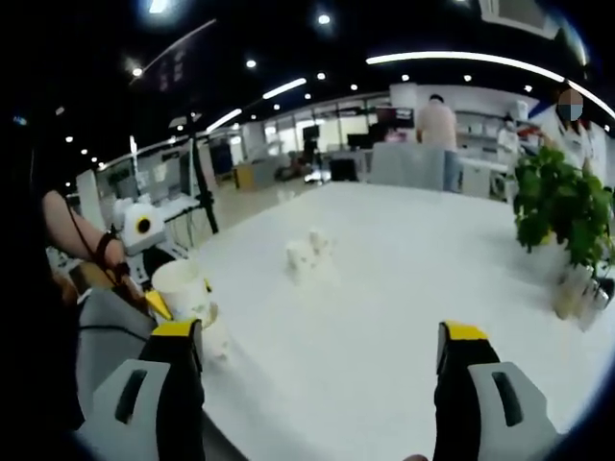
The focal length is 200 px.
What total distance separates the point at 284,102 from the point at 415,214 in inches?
251.75

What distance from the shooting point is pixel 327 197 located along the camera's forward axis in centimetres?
101.9

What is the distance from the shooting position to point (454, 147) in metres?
1.732

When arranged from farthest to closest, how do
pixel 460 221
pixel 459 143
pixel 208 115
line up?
pixel 208 115, pixel 459 143, pixel 460 221

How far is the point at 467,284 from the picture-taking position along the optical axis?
13.11 inches

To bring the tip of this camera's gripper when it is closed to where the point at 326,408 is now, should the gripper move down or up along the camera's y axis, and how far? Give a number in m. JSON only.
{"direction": "down", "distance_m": 0.163}

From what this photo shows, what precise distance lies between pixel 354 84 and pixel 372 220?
17.365 feet

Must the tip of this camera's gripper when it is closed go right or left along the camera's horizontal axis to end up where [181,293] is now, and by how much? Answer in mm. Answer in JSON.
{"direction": "left", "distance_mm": 158}

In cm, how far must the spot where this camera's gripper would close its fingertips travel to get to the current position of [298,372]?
18.6

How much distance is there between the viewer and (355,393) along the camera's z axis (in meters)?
0.200

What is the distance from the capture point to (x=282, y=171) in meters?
5.758

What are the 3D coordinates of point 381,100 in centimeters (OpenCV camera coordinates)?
(179.1, -379.1, 468.9)

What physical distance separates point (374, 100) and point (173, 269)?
20.568 ft

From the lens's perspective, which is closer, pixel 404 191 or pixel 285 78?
pixel 404 191

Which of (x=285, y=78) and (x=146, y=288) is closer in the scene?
(x=146, y=288)

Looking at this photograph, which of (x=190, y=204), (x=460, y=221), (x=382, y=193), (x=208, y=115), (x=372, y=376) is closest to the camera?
(x=372, y=376)

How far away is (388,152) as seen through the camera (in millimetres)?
1085

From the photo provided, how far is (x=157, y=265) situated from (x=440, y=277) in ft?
1.749

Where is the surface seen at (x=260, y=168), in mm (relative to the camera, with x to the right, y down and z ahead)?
(-1585, -1822, 5334)

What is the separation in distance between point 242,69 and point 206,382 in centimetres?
460.1

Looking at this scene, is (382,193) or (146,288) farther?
(382,193)

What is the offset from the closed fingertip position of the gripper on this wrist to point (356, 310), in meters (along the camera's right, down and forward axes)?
(0.056, 0.081, 0.212)

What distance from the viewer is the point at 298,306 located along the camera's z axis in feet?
1.204

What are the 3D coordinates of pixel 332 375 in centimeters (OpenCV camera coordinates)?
(1.9, 19.5, 23.2)

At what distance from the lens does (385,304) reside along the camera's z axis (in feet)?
1.114

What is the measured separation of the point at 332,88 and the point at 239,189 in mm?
4021

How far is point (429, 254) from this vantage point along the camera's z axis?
1.504 ft
